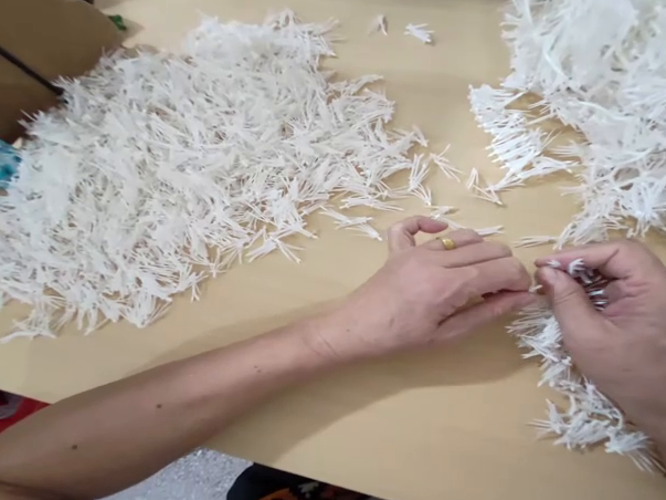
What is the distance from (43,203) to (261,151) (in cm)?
19.3

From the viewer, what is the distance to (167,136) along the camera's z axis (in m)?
0.328

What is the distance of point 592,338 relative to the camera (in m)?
0.171

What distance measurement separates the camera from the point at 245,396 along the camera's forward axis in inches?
7.70

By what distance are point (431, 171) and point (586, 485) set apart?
322 millimetres

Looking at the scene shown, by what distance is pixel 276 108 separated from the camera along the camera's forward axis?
1.076ft

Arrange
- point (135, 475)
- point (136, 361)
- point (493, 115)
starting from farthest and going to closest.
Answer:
point (493, 115), point (136, 361), point (135, 475)

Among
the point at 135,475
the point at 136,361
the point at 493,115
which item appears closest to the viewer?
the point at 135,475

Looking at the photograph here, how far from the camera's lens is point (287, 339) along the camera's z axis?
0.213 m

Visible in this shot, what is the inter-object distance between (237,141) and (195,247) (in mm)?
119

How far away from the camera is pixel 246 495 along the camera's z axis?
1.141ft

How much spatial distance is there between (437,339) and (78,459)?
215 millimetres

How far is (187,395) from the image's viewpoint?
19.8cm

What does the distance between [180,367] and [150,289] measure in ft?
0.344

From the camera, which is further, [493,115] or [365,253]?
[493,115]

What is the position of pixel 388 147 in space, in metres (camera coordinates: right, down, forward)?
(0.047, -0.111, 0.306)

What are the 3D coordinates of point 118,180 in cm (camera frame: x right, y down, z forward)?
(-17.8, -7.3, 31.9)

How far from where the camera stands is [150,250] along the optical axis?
30.0cm

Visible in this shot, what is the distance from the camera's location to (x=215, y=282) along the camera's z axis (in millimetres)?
289

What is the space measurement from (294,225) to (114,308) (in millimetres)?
169

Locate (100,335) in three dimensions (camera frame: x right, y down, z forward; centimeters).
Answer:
(-18.7, 9.2, 28.5)
